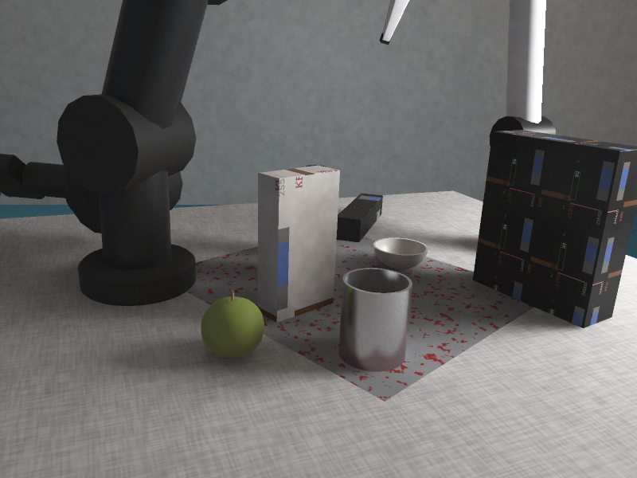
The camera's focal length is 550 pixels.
Range to the mug at (374, 319)? 514 millimetres
What's the front-to-back distance from the box at (556, 222) to the bowl at (400, 248), relative to the camera? 195 millimetres
Which has the larger depth value, the spot at pixel (631, 268) or the spot at pixel (554, 327)? The spot at pixel (631, 268)
depth from camera for the spot at pixel (488, 354) 572 millimetres
